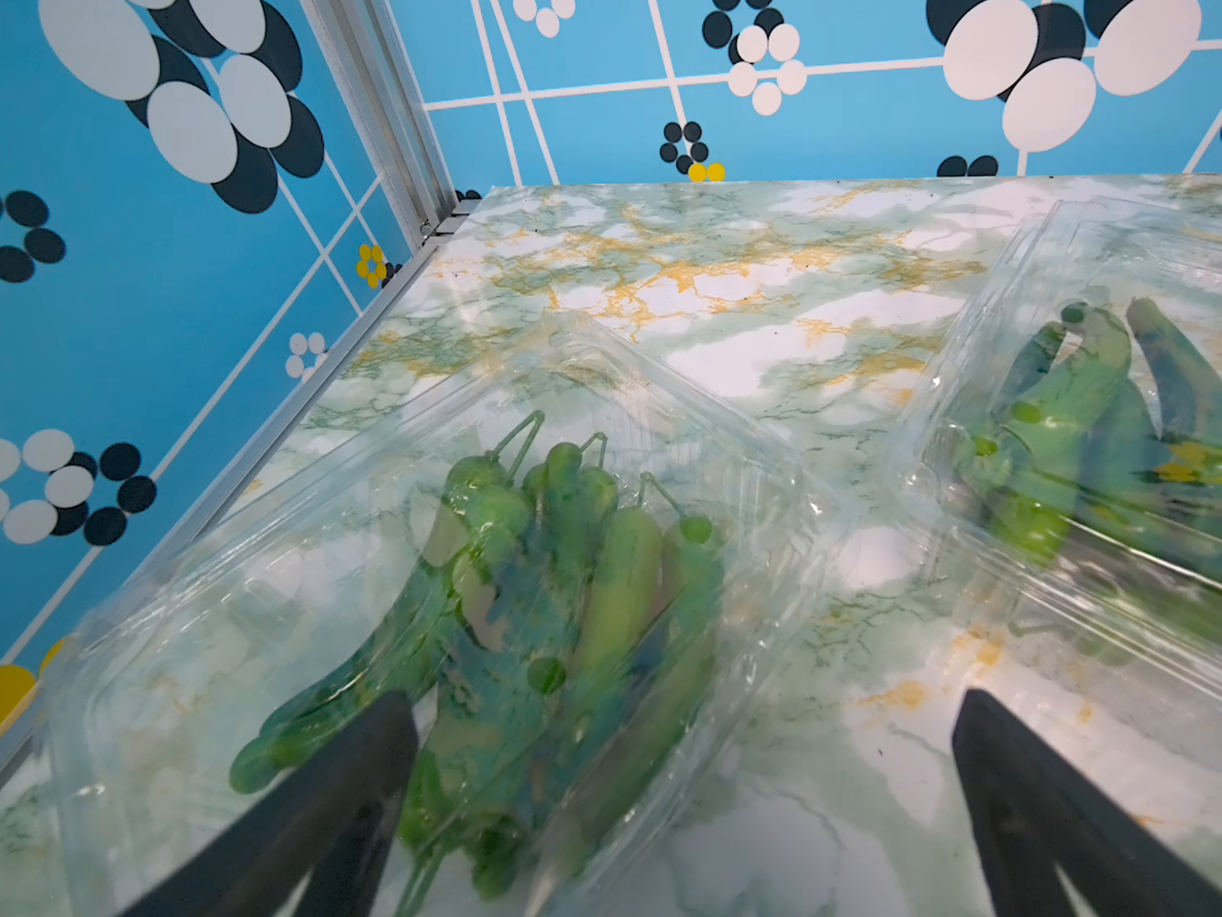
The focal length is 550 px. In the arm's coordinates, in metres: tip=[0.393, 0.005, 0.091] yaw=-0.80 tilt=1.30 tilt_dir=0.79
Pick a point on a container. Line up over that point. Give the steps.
Container: pixel (254, 613)
Going straight down, the gripper lands at: (695, 845)
Error right in the image ≈ -0.166 m
Error up in the image ≈ 0.070 m
Image right, in the arm's axes = (cos(yaw), sin(yaw)) = (cos(-0.80), sin(-0.80)) = (0.697, -0.717)
Image up, in the arm's axes = (-sin(yaw), cos(yaw)) = (0.717, 0.697)
Move = error right × image right + error up × image up = -0.166 × (0.697, -0.717) + 0.070 × (0.717, 0.697) = (-0.066, 0.168) m
Goal = tip + move = (0.393, 0.005) + (-0.066, 0.168) = (0.327, 0.173) m
Length of the move = √((-0.066)² + 0.168²) = 0.180 m
Already lined up (within 0.02 m)? 0.180 ≥ 0.02, so no
